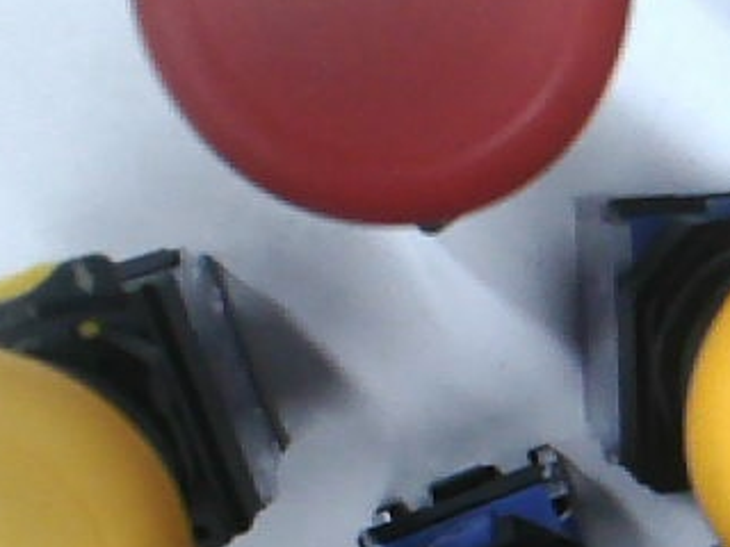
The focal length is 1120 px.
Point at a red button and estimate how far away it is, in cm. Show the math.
Pixel: (386, 58)
Endpoints: (156, 60), (614, 60)
Apparent span = 614 - 156 = 458 px
True span ≈ 3.5 cm
Distance = focal length * true span / apparent span = 1120 * 3.5 / 458 = 8.6 cm
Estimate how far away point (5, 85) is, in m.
0.15
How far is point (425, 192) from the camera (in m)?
0.09
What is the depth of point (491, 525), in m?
0.15
